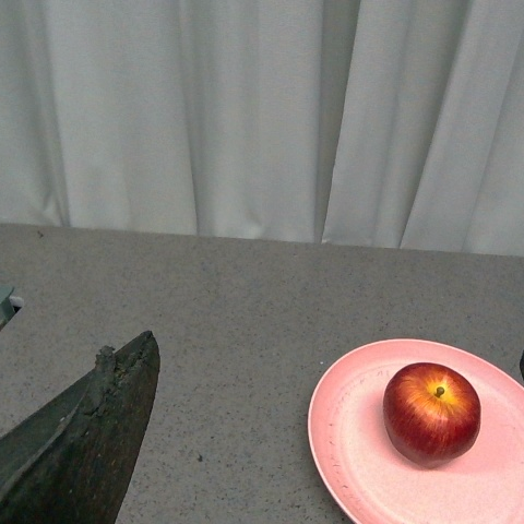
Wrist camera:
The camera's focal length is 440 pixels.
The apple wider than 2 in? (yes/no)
Yes

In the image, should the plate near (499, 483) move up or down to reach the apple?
Up

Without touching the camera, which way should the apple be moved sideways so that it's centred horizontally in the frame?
Left

